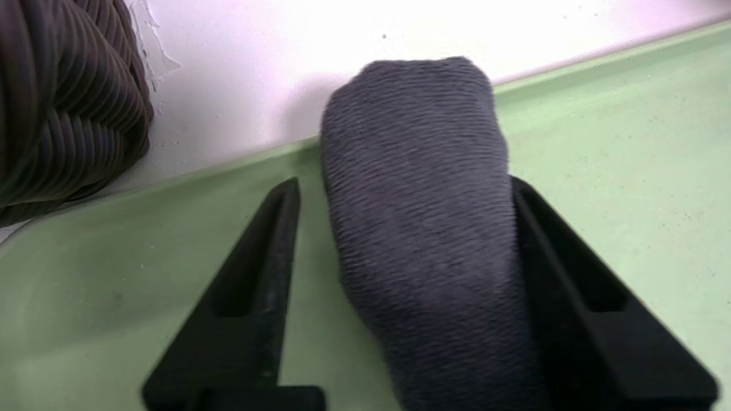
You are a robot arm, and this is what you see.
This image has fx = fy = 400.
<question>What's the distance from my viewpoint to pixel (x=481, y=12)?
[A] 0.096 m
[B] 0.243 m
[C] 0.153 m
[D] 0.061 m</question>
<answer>C</answer>
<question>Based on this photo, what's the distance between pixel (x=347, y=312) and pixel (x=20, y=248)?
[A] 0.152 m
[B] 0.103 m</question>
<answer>B</answer>
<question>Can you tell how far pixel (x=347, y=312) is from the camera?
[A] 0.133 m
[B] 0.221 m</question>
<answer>A</answer>
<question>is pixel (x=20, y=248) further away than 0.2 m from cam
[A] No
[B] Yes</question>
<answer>A</answer>
